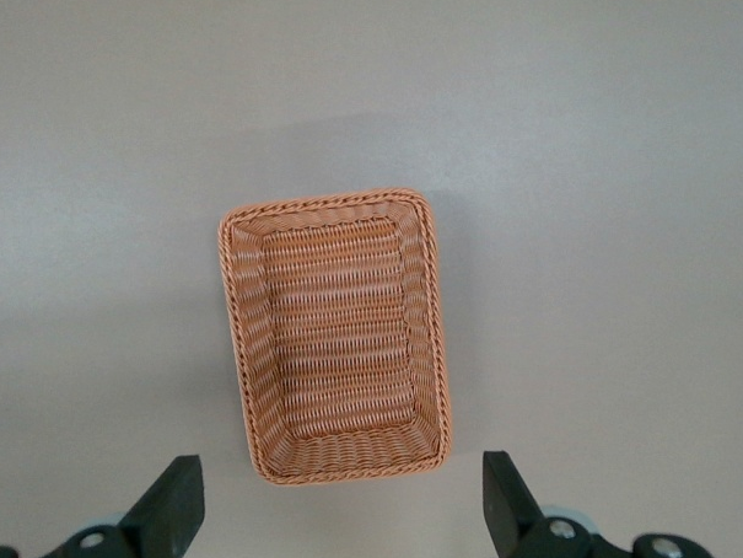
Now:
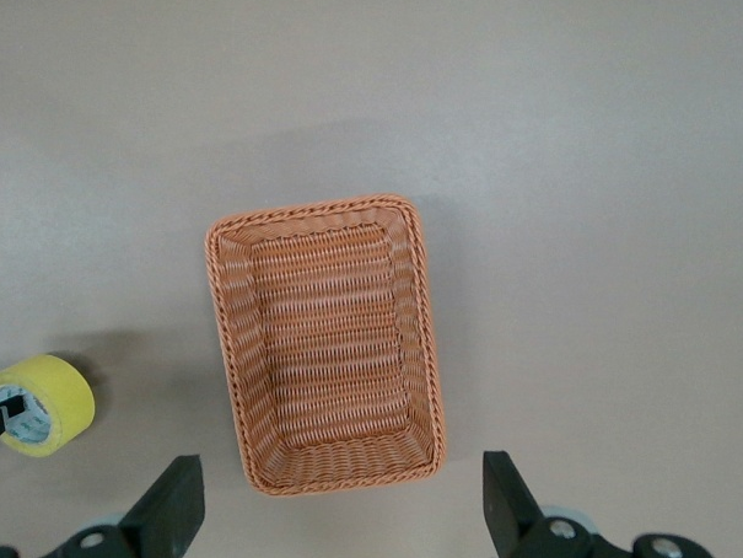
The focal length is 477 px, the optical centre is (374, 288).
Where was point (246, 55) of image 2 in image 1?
[262, 47]
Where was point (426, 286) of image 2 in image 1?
[437, 281]
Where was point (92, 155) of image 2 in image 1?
[106, 143]
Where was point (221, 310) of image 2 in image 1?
[233, 299]
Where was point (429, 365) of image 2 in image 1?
[437, 359]
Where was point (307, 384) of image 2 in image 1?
[315, 375]
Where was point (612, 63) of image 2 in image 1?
[625, 63]
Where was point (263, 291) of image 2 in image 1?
[273, 282]
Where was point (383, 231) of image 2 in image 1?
[395, 225]
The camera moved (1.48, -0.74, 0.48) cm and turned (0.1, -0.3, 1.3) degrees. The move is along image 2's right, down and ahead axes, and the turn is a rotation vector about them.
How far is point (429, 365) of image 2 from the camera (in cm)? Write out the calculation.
In image 1: (437, 359)
Lens distortion: small
Without the rotation = (437, 359) rotated by (-0.1, 0.3, -1.3) degrees = (441, 358)
Parallax in x = 441 - 429 = 12 px
Pixels from centre = 441 - 374 = 67 px
Depth = (focal length × move right - pixels from centre × move ahead) / parallax = (477 × 1.48 - 67 × 0.48) / 12 = (705.96 - 32.16) / 12 = 673.8 / 12 = 56.1 cm
